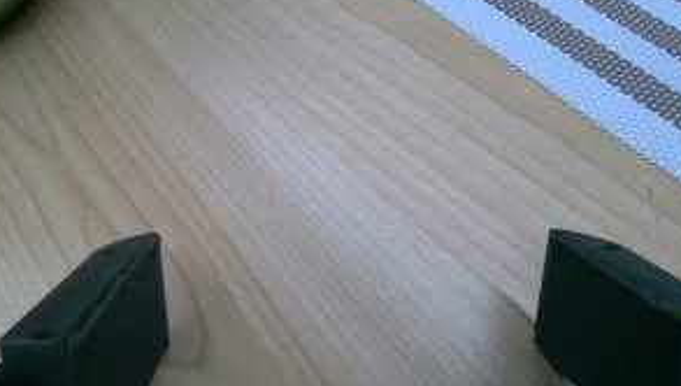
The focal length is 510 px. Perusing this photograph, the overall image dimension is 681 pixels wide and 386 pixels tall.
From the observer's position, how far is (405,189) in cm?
12.1

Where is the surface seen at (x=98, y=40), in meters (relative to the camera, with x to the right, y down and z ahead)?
(-0.069, -0.044, 0.143)

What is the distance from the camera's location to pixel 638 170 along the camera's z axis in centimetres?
12.7

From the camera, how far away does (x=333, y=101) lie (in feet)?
0.44

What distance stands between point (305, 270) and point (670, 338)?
0.07 metres

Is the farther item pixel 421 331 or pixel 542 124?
pixel 542 124

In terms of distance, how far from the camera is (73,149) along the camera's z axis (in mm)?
122

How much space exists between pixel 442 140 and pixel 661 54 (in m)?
0.07

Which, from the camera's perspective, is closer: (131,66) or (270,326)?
(270,326)

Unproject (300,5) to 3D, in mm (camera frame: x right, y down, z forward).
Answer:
(-12, -56, 156)

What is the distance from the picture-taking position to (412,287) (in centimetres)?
10.7

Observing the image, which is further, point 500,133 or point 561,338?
point 500,133

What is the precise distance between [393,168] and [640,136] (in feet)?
0.21

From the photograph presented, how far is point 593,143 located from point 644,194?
0.68 inches

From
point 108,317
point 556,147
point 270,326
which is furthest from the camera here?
point 556,147

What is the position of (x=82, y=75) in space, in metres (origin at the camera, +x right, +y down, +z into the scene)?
(-0.071, -0.032, 0.136)

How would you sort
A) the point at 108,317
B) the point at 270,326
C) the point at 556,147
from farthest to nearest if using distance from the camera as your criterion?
the point at 556,147, the point at 270,326, the point at 108,317

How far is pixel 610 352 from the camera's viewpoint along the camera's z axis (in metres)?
0.07

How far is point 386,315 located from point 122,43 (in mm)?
107

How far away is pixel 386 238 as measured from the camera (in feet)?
0.37

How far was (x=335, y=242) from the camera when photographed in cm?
11.2

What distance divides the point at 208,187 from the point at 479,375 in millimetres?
72

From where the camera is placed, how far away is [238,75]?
5.45 inches
